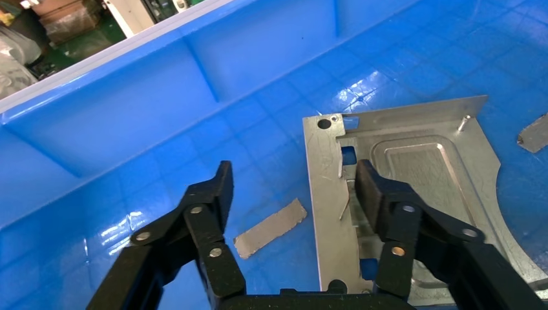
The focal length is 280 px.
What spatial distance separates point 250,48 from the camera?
0.960 feet

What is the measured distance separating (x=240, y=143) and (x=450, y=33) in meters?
0.27

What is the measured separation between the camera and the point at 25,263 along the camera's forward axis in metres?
0.27

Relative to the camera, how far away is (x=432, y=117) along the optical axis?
9.56 inches

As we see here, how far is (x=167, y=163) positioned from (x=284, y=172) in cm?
12.9

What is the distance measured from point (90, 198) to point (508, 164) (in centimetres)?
38.8

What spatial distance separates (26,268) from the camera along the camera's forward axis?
262 mm

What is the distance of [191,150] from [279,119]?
10.0 centimetres

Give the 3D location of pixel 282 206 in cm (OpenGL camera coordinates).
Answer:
(0.7, -4.1, -24.0)

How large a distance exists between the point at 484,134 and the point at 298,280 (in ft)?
0.66

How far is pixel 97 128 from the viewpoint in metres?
0.27

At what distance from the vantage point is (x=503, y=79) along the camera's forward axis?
10.62 inches

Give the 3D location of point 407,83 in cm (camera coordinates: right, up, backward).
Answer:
(13.8, 7.8, -29.1)

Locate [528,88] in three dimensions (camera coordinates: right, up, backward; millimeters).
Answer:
(235, 65, -258)

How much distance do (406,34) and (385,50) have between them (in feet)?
0.13

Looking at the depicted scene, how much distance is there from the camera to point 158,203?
0.888 ft

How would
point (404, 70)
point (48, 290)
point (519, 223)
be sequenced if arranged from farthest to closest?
point (404, 70) > point (48, 290) > point (519, 223)

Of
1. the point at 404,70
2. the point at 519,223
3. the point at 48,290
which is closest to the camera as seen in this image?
the point at 519,223

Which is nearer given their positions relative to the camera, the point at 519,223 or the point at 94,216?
the point at 519,223

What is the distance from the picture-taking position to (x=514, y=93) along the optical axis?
258mm

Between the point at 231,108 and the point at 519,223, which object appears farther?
the point at 231,108

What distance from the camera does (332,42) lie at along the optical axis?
340 millimetres
